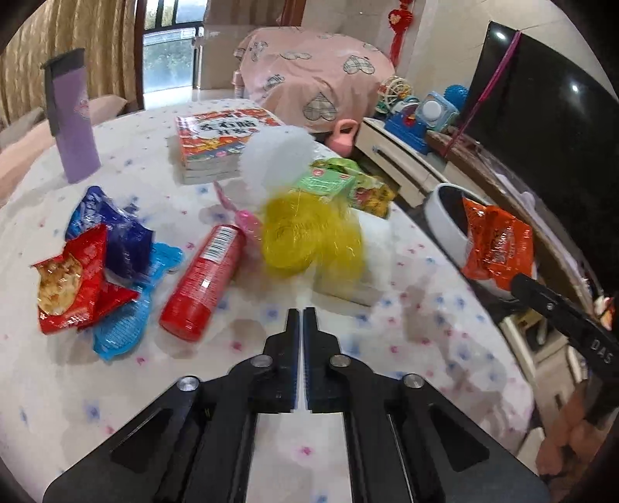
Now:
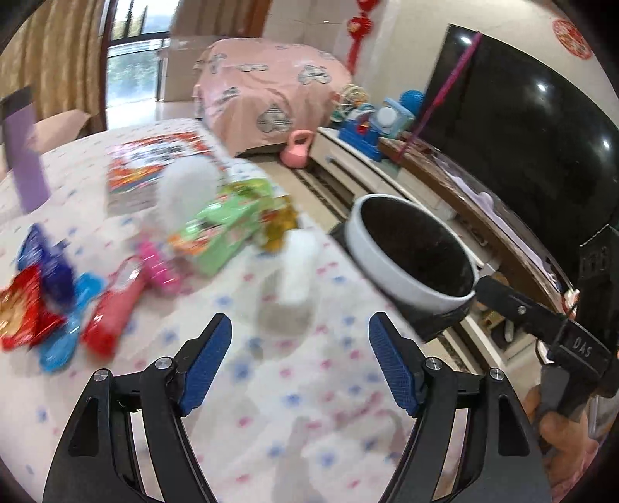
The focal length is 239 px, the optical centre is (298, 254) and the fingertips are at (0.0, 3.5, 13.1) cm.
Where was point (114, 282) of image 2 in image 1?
[203, 251]
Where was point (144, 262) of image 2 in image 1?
[240, 230]
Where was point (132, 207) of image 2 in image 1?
[210, 176]
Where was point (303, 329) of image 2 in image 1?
[404, 306]
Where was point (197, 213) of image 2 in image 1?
[294, 183]
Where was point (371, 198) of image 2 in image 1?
[444, 187]
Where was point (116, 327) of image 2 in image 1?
[210, 303]
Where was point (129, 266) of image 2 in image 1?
[221, 234]
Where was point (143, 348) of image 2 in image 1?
[237, 330]
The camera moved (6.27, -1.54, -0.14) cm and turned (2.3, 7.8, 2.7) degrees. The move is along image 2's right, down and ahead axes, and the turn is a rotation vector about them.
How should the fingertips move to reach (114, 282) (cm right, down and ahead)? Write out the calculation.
In image 1: (203, 251)
Lens distortion: too large to triangulate
Depth ≈ 14.8 cm
Right of the camera ≈ -14.6 cm
Down from the camera ≈ 2.2 cm
From the fingertips = (right, down, depth) − fingertips = (-14.6, 2.2, 14.8) − (0.0, 3.5, 13.1) = (-14.6, -1.3, 1.7) cm
Is that point where the fingertips would close? no
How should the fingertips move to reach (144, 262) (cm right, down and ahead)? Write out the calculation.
In image 1: (240, 230)
Lens distortion: too large to triangulate
Depth ≈ 16.4 cm
Right of the camera ≈ -12.3 cm
Down from the camera ≈ 0.7 cm
From the fingertips = (right, down, depth) − fingertips = (-12.3, 0.7, 16.4) − (0.0, 3.5, 13.1) = (-12.3, -2.8, 3.3) cm
Is that point where the fingertips would close? no
